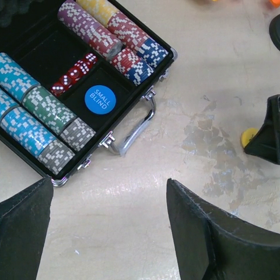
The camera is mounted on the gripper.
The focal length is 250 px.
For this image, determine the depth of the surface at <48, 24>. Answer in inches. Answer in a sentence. It's 15.4 inches away.
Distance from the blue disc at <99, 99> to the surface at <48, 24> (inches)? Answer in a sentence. It's about 5.8 inches.
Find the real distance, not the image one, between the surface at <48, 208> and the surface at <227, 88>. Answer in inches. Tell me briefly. Roughly 17.1 inches.
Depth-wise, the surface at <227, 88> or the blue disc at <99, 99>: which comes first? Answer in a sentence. The blue disc at <99, 99> is in front.
